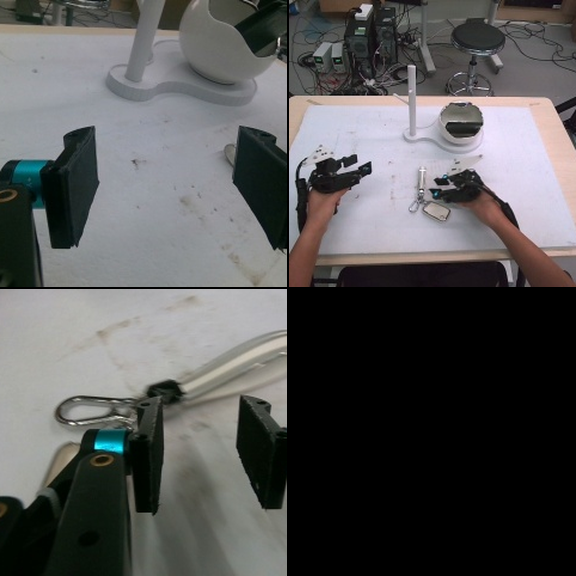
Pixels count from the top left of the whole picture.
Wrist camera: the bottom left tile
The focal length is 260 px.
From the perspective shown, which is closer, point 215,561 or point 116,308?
point 215,561

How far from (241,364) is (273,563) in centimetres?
9.9

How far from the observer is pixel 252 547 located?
0.325 ft

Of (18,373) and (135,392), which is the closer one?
(135,392)

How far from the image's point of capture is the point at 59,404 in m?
0.154

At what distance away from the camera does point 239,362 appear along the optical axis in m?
0.139

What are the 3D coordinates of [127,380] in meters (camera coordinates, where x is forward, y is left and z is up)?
(0.155, 0.009, 0.030)

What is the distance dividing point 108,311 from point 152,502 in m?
0.156

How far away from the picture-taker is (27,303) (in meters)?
0.212

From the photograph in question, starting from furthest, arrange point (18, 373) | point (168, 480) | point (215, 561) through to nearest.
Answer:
point (18, 373) > point (168, 480) > point (215, 561)

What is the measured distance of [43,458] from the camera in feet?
0.455

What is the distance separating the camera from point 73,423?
0.145 meters

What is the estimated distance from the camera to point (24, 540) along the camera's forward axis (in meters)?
0.062

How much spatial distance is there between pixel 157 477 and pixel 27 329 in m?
0.164

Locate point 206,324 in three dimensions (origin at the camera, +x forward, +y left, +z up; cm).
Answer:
(16.9, -4.2, 7.2)

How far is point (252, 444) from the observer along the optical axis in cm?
8.6

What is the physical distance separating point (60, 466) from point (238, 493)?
85mm
